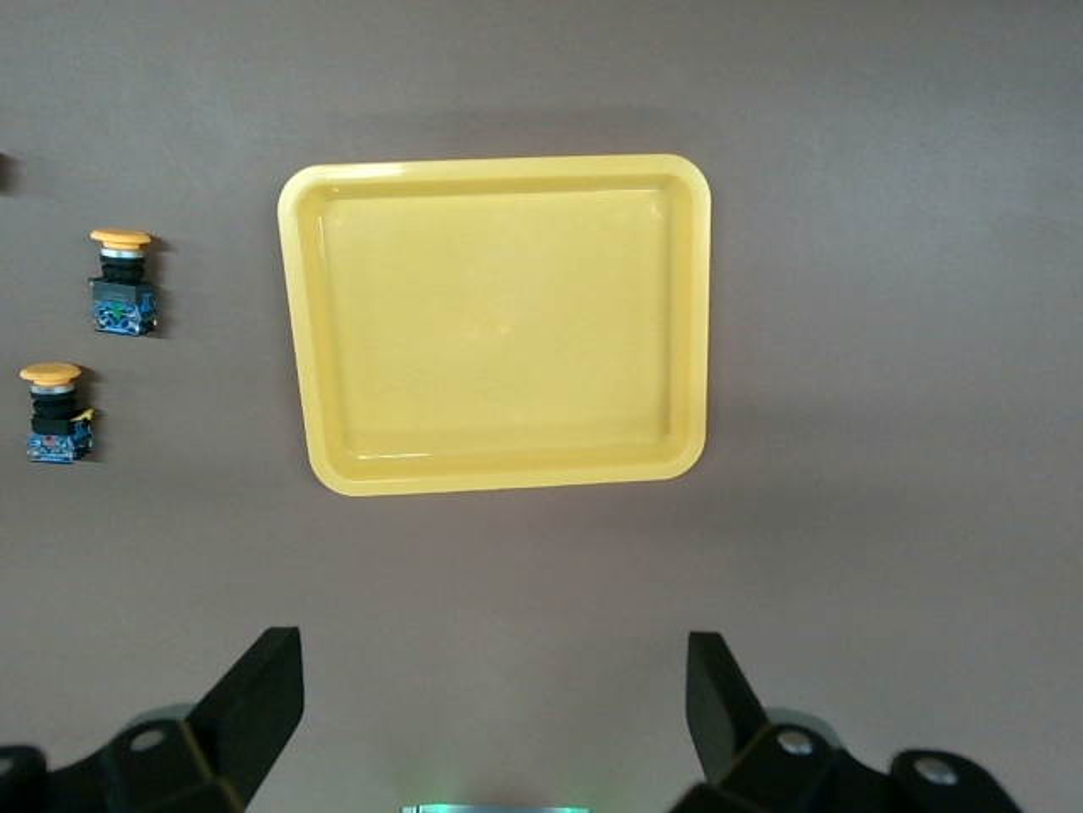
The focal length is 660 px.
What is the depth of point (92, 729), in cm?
62.5
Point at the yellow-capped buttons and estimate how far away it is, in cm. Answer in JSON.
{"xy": [56, 412], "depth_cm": 52.2}
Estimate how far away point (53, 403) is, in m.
0.520
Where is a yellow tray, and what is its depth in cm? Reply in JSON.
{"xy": [305, 320], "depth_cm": 51.3}
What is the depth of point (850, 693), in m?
0.662
